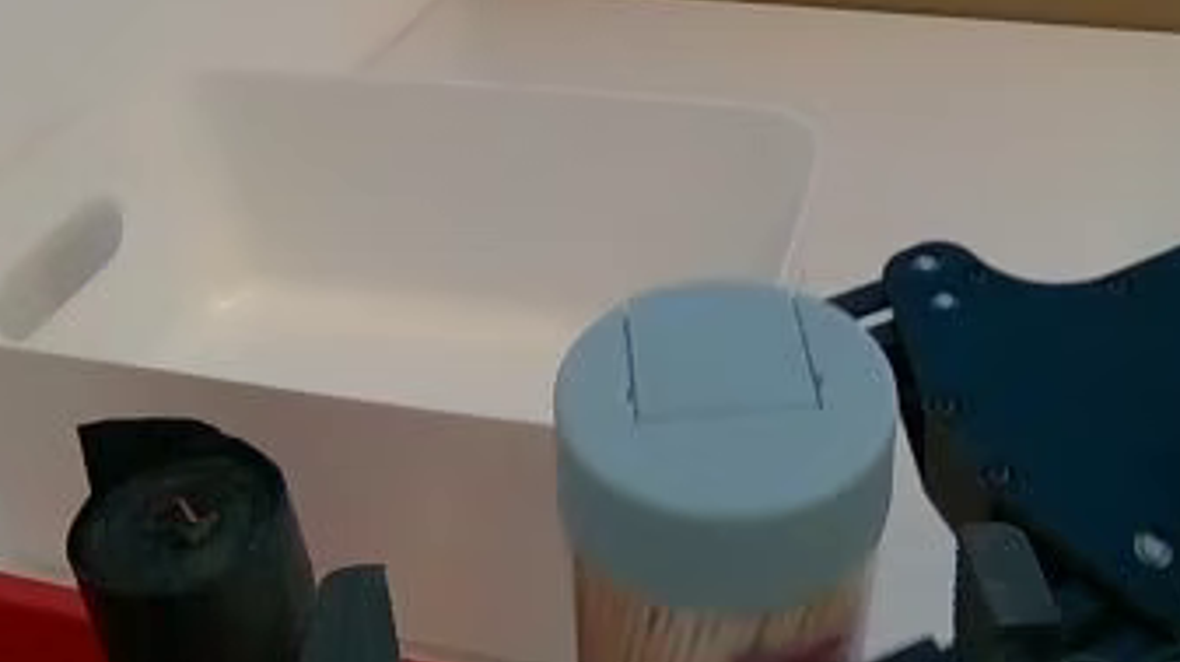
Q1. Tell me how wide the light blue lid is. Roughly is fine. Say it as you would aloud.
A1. five centimetres

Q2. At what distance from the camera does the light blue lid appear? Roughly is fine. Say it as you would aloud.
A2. twenty centimetres

